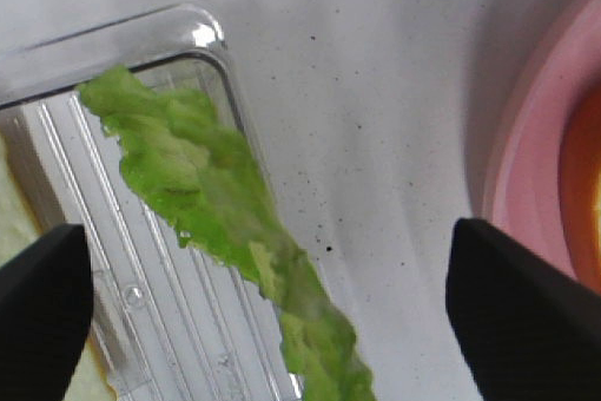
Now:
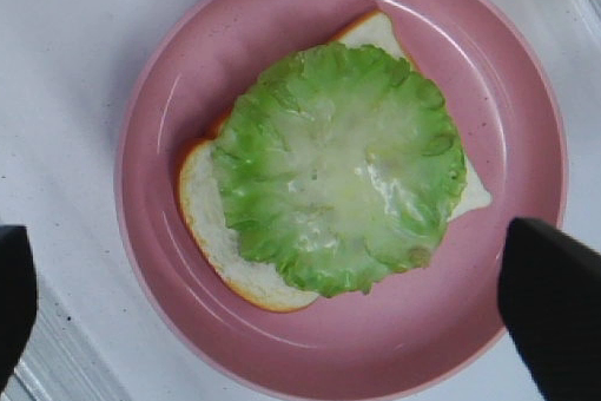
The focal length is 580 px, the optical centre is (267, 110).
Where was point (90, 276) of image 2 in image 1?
[375, 207]
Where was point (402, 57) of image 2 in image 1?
out of view
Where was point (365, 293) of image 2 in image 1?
out of view
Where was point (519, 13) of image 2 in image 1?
out of view
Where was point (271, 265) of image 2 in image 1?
out of view
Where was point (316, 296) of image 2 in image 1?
out of view
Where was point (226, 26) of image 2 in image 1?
out of view
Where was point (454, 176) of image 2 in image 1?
out of view
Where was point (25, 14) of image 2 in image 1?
out of view
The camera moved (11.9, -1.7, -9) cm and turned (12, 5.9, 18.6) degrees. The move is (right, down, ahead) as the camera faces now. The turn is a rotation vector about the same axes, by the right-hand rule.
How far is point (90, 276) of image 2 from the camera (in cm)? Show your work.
Same point in image 1: (375, 207)
Lens distortion: small
Corrected for the turn = (375, 207) rotated by (-12, -5.9, -18.6) degrees = (365, 301)
Parallax in x = 365 - 90 = 275 px
Pixels from centre = 365 - 267 = 98 px
Depth = (focal length * move right - pixels from centre * move ahead) / parallax = (580 * 11.9 - 98 * (-9)) / 275 = (6902 - (-882)) / 275 = 7784 / 275 = 28.3 cm
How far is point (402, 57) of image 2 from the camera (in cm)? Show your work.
Same point in image 1: out of view, so can't triangulate
Depth by eye ≈ 27.3 cm
